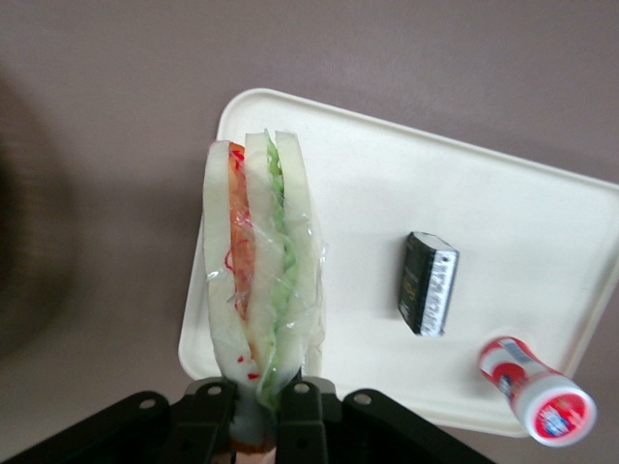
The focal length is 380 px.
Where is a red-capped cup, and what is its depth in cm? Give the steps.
Pixel: (537, 392)
Opposite edges: (515, 416), (552, 369)
Size in the image = √((552 − 515)² + (416 − 369)²) = 60 px
Real size ≈ 5.3 cm
Distance = focal length × real size ÷ size in the image = 380 × 5.3 ÷ 60 = 33.6 cm
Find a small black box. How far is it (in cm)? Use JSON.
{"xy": [427, 283], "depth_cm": 30.2}
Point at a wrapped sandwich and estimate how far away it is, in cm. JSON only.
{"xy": [258, 281], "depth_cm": 14.0}
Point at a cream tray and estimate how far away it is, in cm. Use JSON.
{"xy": [502, 213], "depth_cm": 34.3}
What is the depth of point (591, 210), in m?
0.348
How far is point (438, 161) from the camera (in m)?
0.326
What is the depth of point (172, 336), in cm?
35.2
